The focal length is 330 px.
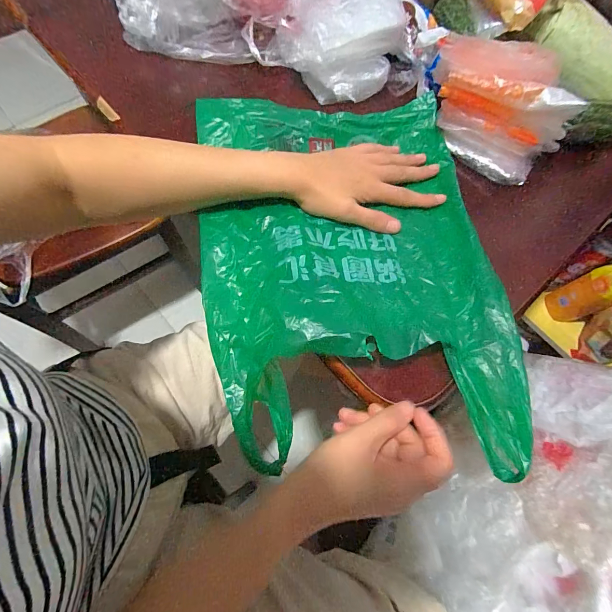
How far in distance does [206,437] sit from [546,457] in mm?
460

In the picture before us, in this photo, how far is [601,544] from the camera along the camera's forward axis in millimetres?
307

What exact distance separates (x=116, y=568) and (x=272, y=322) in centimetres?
27.9

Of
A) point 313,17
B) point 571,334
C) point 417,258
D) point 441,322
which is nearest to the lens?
point 441,322

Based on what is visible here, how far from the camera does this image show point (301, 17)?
1.284 ft

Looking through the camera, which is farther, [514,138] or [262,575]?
[514,138]

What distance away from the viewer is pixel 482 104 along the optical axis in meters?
0.35

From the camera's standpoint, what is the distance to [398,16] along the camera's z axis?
1.325 feet

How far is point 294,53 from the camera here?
15.83 inches

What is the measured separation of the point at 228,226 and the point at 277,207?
0.184 feet

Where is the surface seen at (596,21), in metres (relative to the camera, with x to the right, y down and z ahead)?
(0.352, -0.346, 0.404)

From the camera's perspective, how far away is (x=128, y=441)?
38.4cm

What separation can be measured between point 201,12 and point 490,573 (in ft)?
2.48

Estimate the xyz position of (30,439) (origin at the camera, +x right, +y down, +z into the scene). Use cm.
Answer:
(-17.6, 8.5, 21.3)

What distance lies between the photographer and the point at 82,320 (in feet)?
3.26

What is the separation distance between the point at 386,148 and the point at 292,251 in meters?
0.18

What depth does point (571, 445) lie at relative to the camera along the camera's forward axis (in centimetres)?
37.5

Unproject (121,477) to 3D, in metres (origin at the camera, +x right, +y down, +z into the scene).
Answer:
(-0.201, 0.187, 0.362)

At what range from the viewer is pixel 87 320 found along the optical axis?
99.9 centimetres

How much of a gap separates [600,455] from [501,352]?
0.20 m

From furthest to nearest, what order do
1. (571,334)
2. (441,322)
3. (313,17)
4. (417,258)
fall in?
(571,334) → (313,17) → (417,258) → (441,322)
